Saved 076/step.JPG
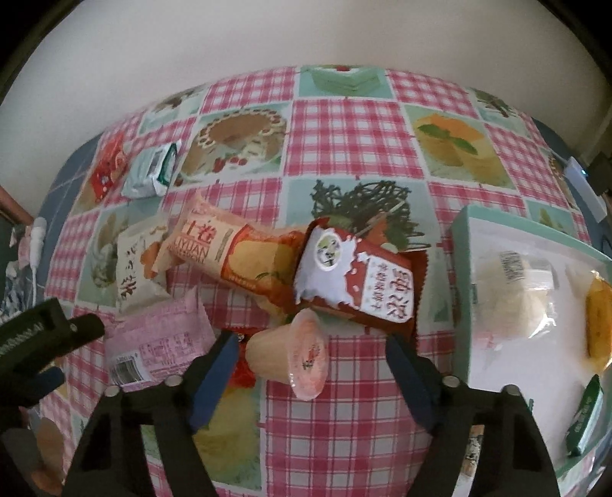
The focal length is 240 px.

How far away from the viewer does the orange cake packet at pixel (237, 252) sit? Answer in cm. around 12.4 cm
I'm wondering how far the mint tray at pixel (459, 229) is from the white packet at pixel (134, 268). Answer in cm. around 23.9 cm
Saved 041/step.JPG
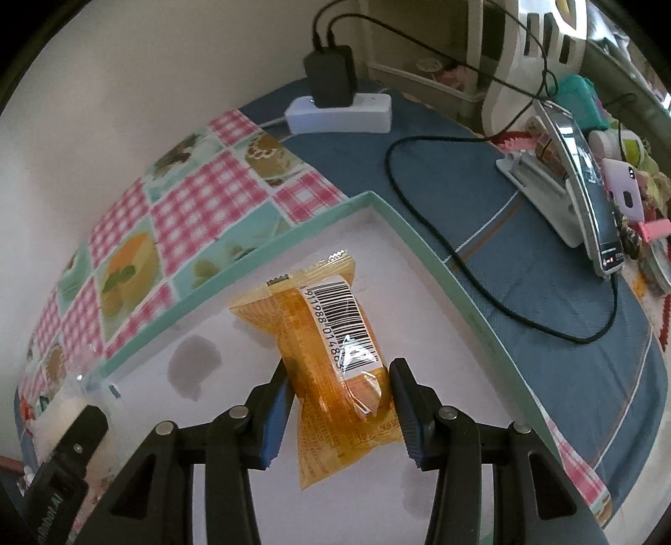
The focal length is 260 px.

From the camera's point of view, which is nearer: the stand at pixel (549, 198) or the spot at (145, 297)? the stand at pixel (549, 198)
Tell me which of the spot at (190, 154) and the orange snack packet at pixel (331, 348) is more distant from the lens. the spot at (190, 154)
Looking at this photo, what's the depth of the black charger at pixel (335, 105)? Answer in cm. around 21.0 cm
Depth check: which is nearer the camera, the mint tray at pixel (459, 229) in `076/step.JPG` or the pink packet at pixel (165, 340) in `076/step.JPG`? the pink packet
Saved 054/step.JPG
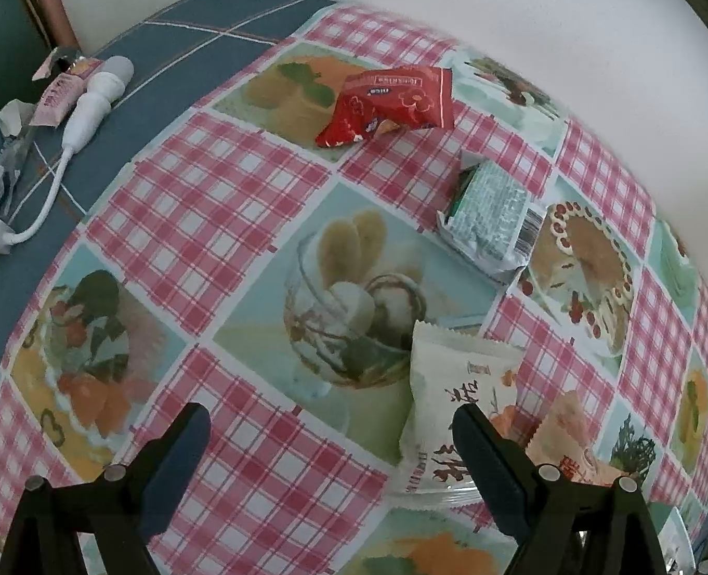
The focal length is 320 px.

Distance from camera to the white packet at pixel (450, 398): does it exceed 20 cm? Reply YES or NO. NO
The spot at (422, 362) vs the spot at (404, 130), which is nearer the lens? the spot at (422, 362)
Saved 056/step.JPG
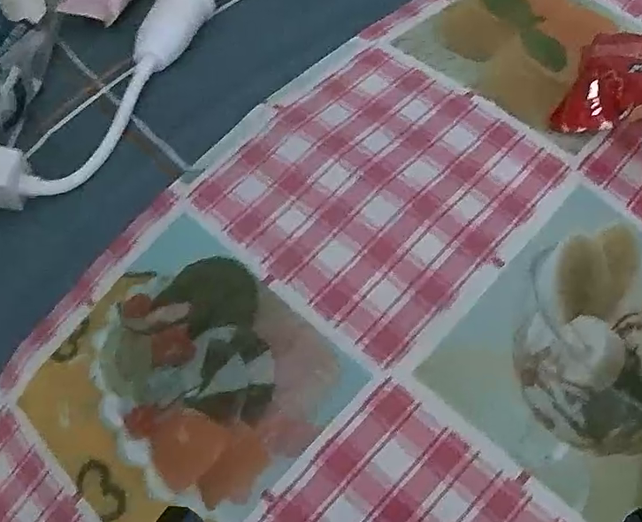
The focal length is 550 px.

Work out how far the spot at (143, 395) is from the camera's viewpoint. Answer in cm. around 20.0 cm
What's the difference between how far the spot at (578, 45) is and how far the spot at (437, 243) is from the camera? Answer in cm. around 4.1 cm
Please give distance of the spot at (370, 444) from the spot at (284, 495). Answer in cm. around 3.6 cm
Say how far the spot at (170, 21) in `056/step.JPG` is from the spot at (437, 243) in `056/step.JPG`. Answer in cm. around 19.1 cm
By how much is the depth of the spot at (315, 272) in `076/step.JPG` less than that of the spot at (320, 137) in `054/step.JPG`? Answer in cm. 7.5 cm
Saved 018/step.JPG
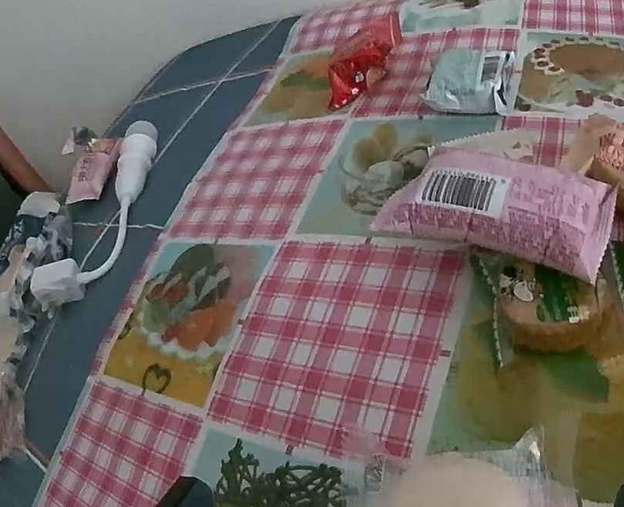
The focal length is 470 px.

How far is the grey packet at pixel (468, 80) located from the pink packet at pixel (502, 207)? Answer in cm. around 15.5 cm
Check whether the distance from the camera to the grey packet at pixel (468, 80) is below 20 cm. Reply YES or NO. NO
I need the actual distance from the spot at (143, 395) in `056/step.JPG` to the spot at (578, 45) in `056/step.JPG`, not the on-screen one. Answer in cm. around 26.8 cm
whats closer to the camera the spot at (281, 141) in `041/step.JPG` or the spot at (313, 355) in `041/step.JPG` the spot at (313, 355) in `041/step.JPG`
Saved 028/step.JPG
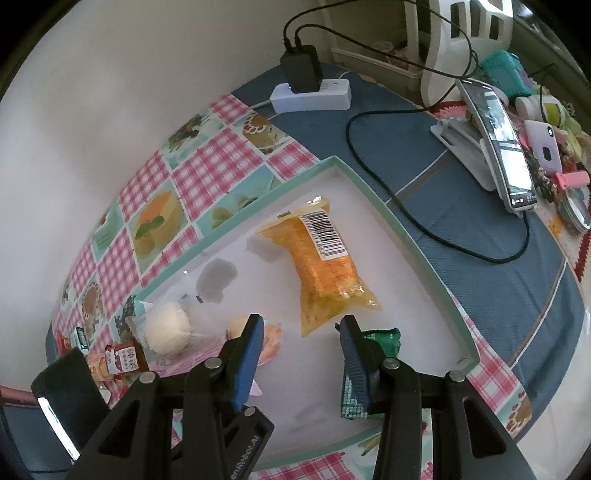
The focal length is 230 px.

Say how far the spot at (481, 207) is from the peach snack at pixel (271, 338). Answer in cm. around 24.7 cm
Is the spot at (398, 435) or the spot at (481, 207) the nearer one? the spot at (398, 435)
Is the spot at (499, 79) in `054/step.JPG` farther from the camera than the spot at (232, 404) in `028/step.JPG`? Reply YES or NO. YES
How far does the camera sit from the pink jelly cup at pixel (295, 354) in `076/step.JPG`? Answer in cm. around 10.2 cm
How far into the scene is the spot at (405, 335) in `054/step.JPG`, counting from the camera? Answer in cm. around 15.7 cm
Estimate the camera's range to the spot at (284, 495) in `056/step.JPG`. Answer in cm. around 17.6 cm
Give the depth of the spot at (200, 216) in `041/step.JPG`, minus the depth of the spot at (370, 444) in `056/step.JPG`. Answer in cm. 3.9 cm
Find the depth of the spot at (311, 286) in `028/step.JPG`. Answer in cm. around 15.9 cm
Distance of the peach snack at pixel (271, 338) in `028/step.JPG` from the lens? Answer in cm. around 18.3 cm
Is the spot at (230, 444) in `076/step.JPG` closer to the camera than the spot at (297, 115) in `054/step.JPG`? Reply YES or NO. YES
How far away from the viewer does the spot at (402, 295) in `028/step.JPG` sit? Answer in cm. around 17.7 cm
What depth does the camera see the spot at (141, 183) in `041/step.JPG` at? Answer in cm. around 25.2 cm
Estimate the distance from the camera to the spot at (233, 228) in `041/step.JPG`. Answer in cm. around 20.3 cm
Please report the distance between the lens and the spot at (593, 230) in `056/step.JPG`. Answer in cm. around 20.4 cm
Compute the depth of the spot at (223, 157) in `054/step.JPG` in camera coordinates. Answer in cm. around 17.9 cm
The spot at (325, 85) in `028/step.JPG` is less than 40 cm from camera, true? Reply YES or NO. YES
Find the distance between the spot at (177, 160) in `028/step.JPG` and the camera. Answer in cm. around 30.9 cm
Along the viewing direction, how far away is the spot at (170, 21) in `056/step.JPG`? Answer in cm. around 27.1 cm
